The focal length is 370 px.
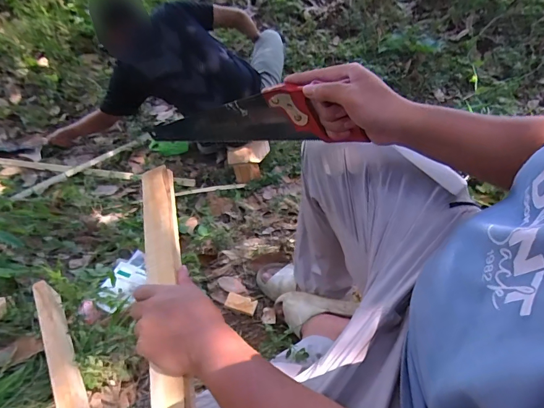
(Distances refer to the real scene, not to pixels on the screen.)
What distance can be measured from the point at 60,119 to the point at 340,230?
6.974ft

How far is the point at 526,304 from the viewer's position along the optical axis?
0.22 meters

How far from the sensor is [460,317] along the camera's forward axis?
29.6cm

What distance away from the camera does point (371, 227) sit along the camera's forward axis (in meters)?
0.55

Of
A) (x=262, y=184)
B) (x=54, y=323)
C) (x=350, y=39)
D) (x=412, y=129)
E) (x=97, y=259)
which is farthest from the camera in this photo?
(x=350, y=39)

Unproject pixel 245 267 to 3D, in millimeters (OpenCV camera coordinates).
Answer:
(-74, 187, 1087)

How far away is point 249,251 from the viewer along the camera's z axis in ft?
3.85

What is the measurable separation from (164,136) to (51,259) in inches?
39.42

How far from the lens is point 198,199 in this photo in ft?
5.13

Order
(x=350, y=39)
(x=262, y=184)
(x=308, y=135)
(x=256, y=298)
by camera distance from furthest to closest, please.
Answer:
(x=350, y=39) > (x=262, y=184) > (x=256, y=298) > (x=308, y=135)

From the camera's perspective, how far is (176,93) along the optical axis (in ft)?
5.28

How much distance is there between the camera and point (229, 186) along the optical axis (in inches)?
66.17

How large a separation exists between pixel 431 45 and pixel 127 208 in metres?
2.10

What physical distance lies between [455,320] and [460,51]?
8.617 feet

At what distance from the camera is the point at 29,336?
80.4 centimetres

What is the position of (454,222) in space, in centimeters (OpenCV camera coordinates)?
(26.3, 2.6, 50.6)

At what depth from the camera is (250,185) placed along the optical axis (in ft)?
5.51

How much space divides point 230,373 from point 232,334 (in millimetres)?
51

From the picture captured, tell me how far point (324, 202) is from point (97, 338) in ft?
1.75

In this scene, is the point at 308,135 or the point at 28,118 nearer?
the point at 308,135

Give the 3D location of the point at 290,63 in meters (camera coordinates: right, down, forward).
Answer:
(0.127, -0.908, 2.382)

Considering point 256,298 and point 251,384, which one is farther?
point 256,298

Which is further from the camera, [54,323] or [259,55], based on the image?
[259,55]
